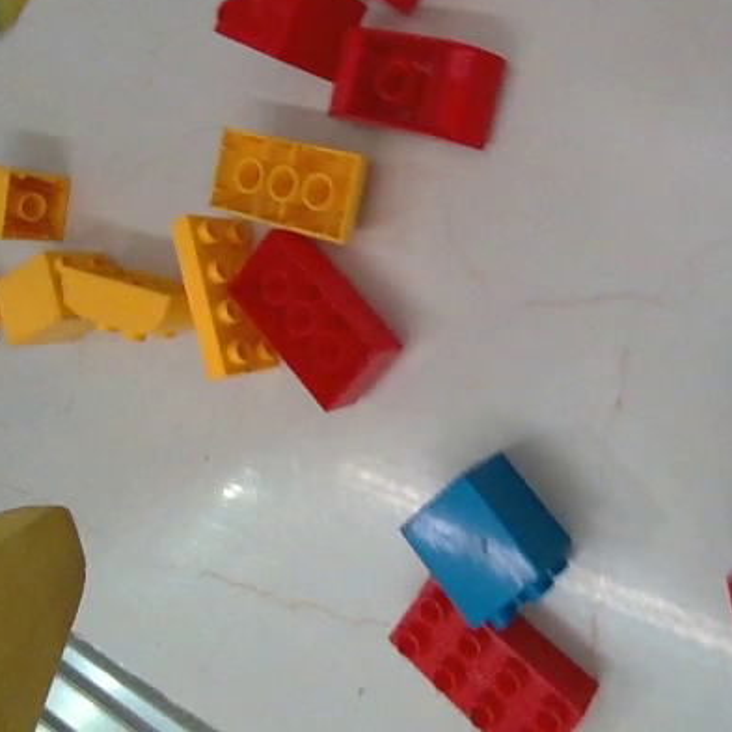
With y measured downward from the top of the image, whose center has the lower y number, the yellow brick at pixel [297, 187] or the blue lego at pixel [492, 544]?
The yellow brick
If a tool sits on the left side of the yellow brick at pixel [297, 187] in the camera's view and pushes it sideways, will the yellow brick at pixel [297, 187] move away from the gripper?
No
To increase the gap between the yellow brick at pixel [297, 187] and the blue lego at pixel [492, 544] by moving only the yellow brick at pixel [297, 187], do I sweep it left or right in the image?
Left
